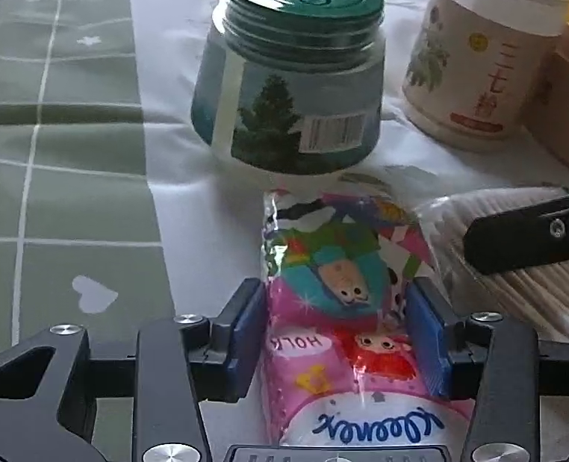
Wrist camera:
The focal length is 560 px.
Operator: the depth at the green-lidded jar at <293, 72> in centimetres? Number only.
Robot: 20.1
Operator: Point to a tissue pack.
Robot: <346, 303>
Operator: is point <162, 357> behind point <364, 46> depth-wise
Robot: No.
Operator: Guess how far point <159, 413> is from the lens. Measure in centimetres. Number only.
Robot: 7.6
